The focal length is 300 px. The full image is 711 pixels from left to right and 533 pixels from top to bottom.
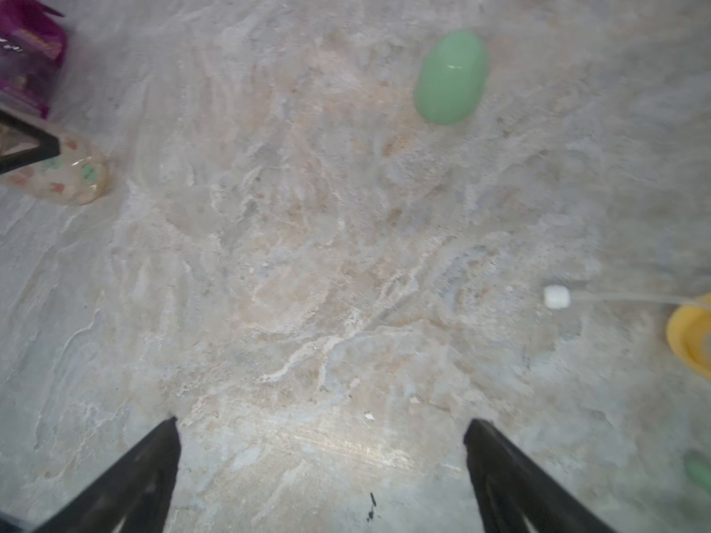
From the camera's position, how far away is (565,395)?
0.861ft

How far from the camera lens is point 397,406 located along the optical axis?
10.80 inches

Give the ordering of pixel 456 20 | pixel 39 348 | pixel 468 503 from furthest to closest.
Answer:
pixel 39 348 → pixel 456 20 → pixel 468 503

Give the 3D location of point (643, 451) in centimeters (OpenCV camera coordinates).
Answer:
(22.4, 13.5, 25.4)

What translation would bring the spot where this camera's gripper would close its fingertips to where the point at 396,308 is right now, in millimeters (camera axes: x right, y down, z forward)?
(44, -14, 187)

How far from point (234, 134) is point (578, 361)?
0.380 meters

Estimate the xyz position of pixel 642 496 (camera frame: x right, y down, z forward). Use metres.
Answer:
(0.221, 0.166, 0.252)

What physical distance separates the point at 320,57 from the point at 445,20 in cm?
12.6

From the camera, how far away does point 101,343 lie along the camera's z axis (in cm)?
31.0

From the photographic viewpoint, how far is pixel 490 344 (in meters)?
0.271

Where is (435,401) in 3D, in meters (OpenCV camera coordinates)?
(0.069, 0.112, 0.272)

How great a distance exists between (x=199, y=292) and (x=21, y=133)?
0.657ft

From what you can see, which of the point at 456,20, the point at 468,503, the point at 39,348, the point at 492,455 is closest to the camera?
the point at 492,455

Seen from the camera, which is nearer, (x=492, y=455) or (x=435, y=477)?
(x=492, y=455)

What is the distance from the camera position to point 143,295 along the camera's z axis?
309 millimetres

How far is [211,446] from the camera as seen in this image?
288 millimetres

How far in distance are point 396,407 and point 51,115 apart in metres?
0.518

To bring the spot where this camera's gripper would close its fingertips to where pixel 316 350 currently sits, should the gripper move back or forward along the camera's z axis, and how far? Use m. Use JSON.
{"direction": "forward", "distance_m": 0.191}

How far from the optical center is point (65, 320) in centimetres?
31.7

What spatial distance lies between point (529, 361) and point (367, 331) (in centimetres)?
13.9

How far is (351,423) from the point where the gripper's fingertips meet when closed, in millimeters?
201

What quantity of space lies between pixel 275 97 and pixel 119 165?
0.650ft

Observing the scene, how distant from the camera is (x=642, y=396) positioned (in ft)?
0.843

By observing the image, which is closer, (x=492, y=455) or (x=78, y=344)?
(x=492, y=455)

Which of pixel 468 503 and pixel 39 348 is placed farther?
pixel 39 348

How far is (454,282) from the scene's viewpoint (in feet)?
0.914

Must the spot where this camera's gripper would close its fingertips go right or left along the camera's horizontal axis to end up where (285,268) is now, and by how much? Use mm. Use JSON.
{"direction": "left", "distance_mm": 64}
